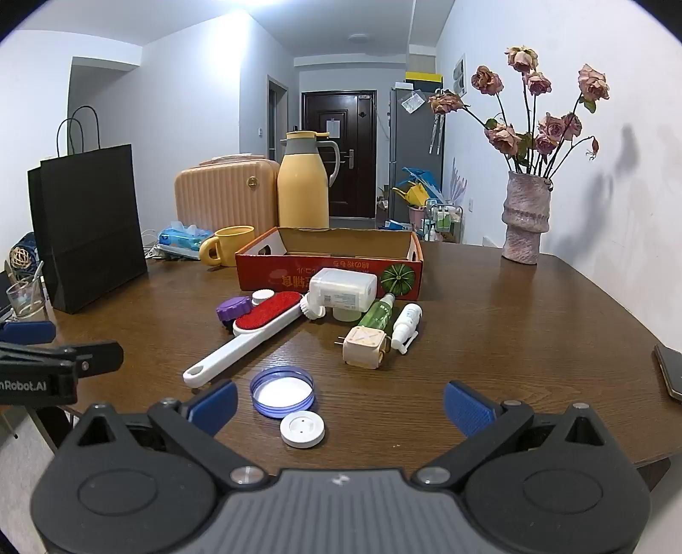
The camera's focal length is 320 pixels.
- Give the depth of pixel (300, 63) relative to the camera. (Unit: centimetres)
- 374 cm
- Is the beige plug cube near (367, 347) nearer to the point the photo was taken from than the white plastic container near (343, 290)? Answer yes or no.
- yes
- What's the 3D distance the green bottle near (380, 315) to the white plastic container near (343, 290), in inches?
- 2 in
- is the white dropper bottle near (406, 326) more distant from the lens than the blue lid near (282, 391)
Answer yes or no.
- yes
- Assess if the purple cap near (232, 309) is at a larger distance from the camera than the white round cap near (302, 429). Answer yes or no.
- yes
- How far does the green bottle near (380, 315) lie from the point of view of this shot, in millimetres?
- 427 mm
